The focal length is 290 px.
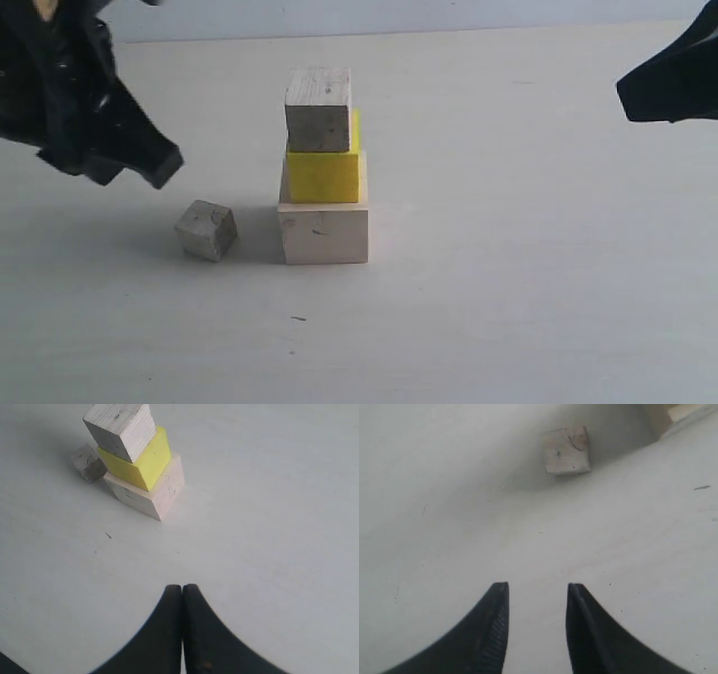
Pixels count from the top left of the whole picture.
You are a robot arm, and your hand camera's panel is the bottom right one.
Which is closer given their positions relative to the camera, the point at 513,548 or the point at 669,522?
the point at 669,522

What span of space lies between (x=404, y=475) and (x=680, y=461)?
1.019 ft

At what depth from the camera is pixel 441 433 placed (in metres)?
0.335

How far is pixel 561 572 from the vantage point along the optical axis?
324 mm

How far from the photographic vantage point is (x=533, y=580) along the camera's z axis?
1.096 feet

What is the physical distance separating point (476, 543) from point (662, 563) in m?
0.205

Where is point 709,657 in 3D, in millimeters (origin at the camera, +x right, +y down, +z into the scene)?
(170, 118, 298)

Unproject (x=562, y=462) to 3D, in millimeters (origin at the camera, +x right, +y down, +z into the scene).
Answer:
(22, -71, 267)

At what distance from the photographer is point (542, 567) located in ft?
1.079

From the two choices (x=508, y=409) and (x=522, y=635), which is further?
(x=522, y=635)

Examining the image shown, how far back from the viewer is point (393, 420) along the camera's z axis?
34.9cm

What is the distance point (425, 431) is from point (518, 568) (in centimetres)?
19.5

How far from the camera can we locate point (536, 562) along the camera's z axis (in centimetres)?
33.0

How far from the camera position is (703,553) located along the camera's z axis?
0.285 metres

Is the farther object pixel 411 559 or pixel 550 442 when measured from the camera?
pixel 411 559

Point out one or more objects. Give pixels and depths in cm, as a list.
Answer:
- cube [567, 450]: 26.4 cm

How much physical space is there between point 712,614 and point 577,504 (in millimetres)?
170

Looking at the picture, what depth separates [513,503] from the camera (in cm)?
32.6
